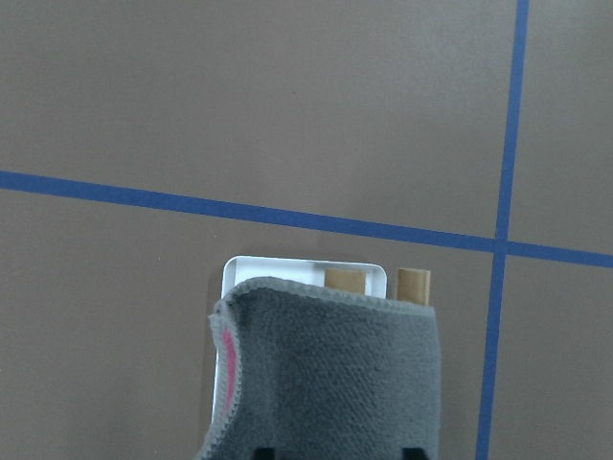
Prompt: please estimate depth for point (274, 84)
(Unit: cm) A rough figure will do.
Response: 29 centimeters

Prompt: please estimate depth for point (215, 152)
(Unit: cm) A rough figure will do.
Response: 28 centimeters

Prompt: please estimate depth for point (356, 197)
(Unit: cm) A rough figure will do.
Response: 30 centimeters

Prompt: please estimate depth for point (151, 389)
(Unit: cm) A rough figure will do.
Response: 27 centimeters

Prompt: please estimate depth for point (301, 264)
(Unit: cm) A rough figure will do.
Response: 29 centimeters

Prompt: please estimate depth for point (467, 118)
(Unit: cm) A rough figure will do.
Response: 32 centimeters

